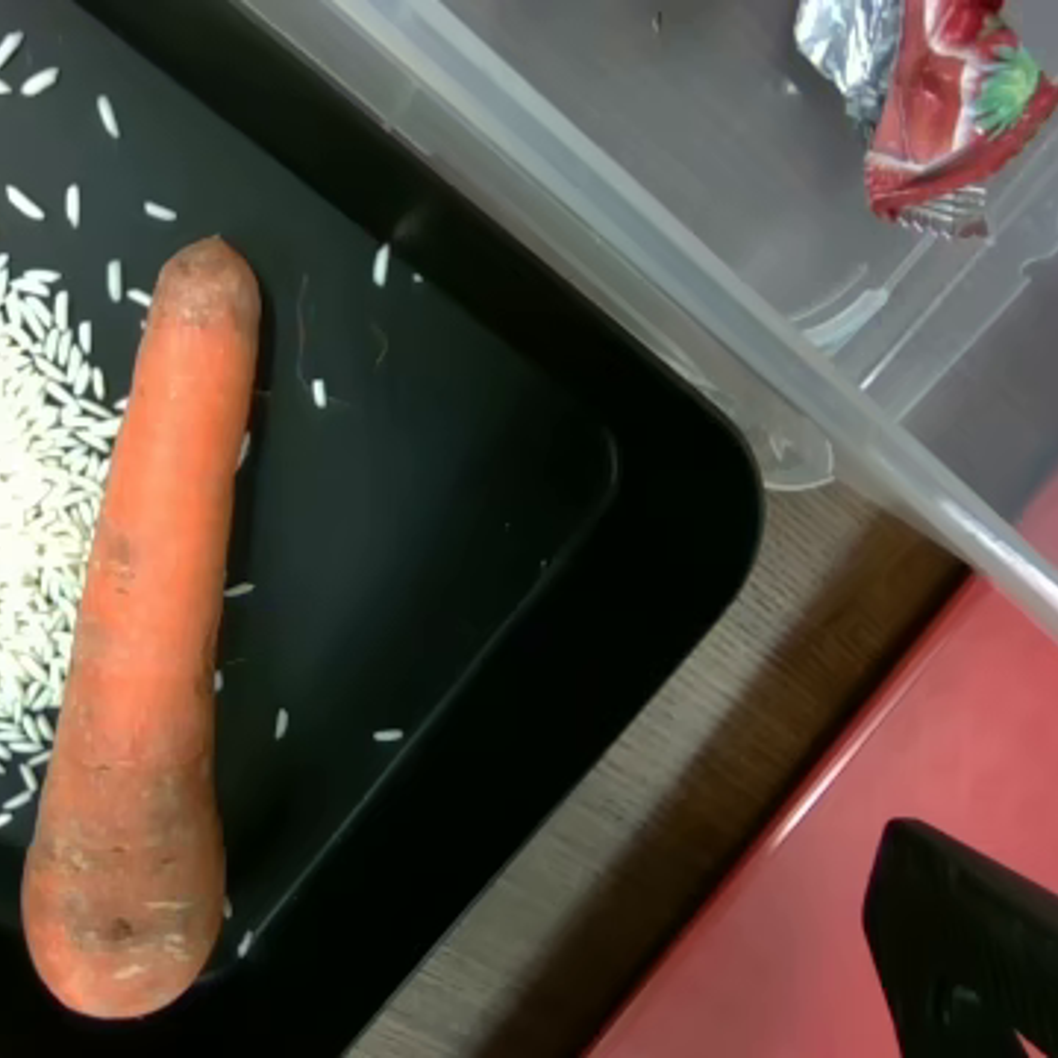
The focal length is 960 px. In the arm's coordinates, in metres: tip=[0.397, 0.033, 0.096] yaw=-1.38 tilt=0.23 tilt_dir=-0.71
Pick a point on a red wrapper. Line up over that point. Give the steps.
Red wrapper: at (977, 98)
Where the gripper would land: (318, 540)
Gap right in the image ≈ 0.109 m
Gap up in the image ≈ 0.083 m
Image right, in the arm's axes = (cos(yaw), sin(yaw)) = (cos(-1.38), sin(-1.38)) = (0.190, -0.982)
Image up, in the arm's axes = (-sin(yaw), cos(yaw)) = (0.982, 0.190)
Move = gap right * image right + gap up * image up = 0.109 * (0.190, -0.982) + 0.083 * (0.982, 0.190) = (0.102, -0.091) m
Target = tip + move = (0.397, 0.033) + (0.102, -0.091) = (0.499, -0.058) m
Length of the move = sqrt(0.102^2 + (-0.091)^2) = 0.137 m
Lined up before the move (within 0.02 m)? 0.137 >= 0.02, so no
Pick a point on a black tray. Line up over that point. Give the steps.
Black tray: at (501, 515)
Where the gripper would land: (318, 540)
Gap right in the image ≈ 0.037 m
Gap up in the image ≈ 0.004 m
Image right, in the arm's axes = (cos(yaw), sin(yaw)) = (cos(-1.38), sin(-1.38)) = (0.190, -0.982)
Image up, in the arm's axes = (-sin(yaw), cos(yaw)) = (0.982, 0.190)
Move = gap right * image right + gap up * image up = 0.037 * (0.190, -0.982) + 0.004 * (0.982, 0.190) = (0.011, -0.036) m
Target = tip + move = (0.397, 0.033) + (0.011, -0.036) = (0.408, -0.003) m
Length of the move = sqrt(0.011^2 + (-0.036)^2) = 0.038 m
Lined up before the move (within 0.02 m)? 0.038 >= 0.02, so no
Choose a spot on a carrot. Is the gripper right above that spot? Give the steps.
Carrot: at (121, 891)
Where the gripper would land: (318, 540)
Gap right in the image ≈ -0.039 m
Gap up in the image ≈ -0.054 m
Image right, in the arm's axes = (cos(yaw), sin(yaw)) = (cos(-1.38), sin(-1.38)) = (0.190, -0.982)
Image up, in the arm's axes = (-sin(yaw), cos(yaw)) = (0.982, 0.190)
Move = gap right * image right + gap up * image up = -0.039 * (0.190, -0.982) + (-0.054) * (0.982, 0.190) = (-0.060, 0.028) m
Target = tip + move = (0.397, 0.033) + (-0.060, 0.028) = (0.337, 0.061) m
Length of the move = sqrt((-0.060)^2 + 0.028^2) = 0.066 m
Lined up (within 0.02 m)? 0.066 >= 0.02, so no
